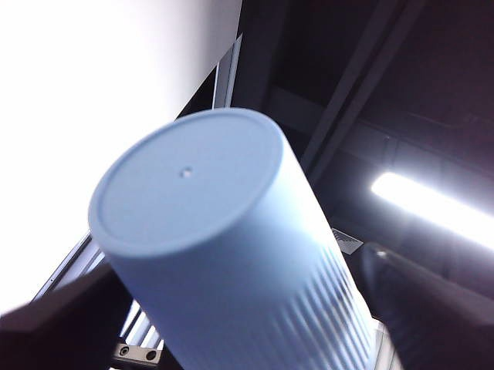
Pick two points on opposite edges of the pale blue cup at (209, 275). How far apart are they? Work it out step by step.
Actual size ≈ 5.6 cm
Edge pixels: (143, 308), (325, 220)
Size in the image = √((325 - 143)² + (308 - 220)²) = 202 px
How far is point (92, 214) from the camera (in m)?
0.092
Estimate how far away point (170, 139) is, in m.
0.107
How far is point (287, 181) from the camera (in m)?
0.089
